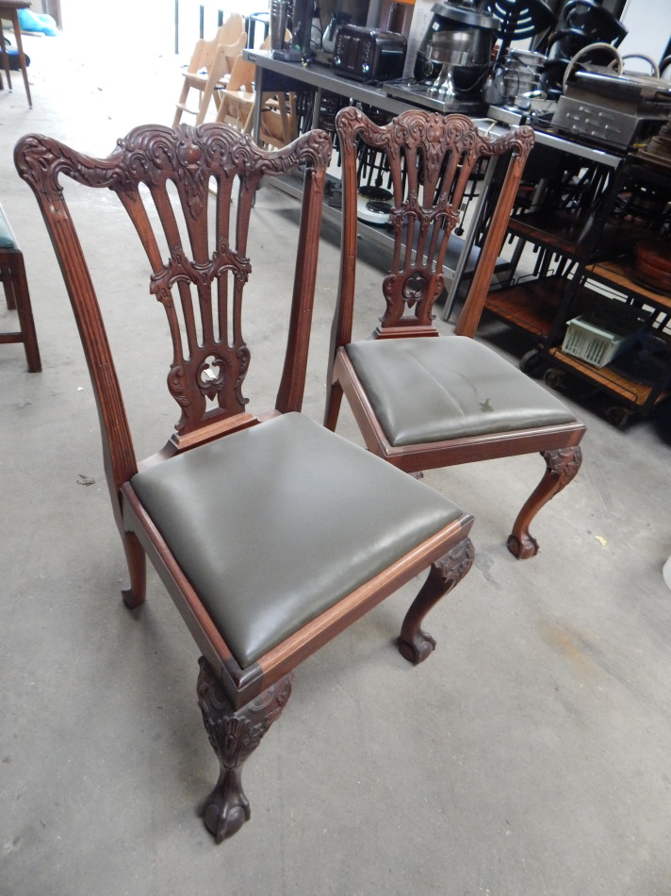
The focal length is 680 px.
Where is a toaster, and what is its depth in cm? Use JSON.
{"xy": [368, 53], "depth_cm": 280.8}
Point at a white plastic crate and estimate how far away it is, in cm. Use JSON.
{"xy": [603, 333], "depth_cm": 227.1}
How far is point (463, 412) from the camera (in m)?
1.452
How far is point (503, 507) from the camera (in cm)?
191.9
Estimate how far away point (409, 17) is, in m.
2.974
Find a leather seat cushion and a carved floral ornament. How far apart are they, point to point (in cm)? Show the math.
Leather seat cushion: at (285, 523), depth ≈ 110.6 cm
Carved floral ornament: at (167, 157), depth ≈ 103.9 cm
Gap in the image plane ≈ 59.2 cm
Depth gap = 110.6 − 103.9 = 6.7 cm
Total distance = √(gap in the image plane² + depth gap²) = √(59.2² + 6.7²) = 59.6 cm
